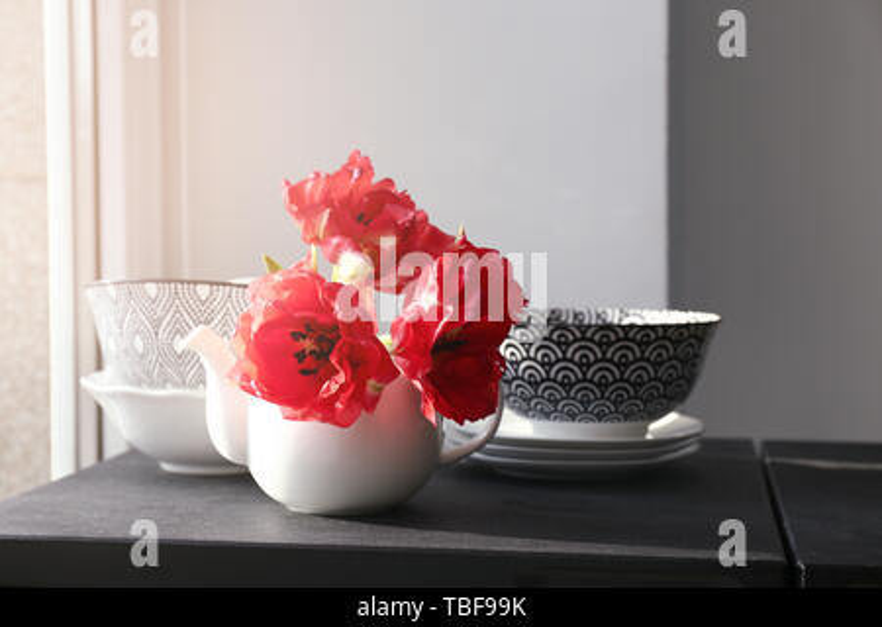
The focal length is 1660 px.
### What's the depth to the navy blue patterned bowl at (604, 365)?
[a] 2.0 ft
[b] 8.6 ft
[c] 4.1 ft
c

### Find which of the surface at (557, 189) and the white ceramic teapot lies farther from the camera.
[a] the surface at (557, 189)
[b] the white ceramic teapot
a

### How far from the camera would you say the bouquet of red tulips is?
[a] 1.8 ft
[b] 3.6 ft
b

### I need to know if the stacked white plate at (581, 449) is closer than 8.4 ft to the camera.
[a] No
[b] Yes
b

